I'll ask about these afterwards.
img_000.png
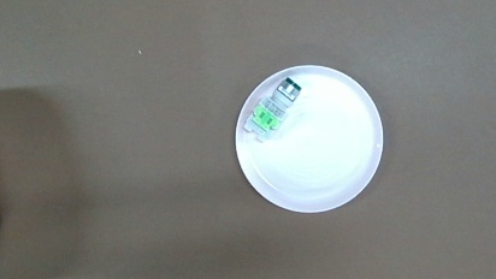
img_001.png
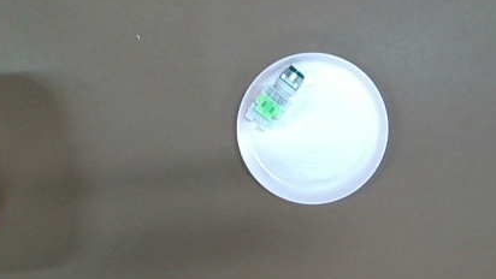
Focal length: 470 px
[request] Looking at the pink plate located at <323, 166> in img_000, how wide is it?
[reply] 18.6 cm
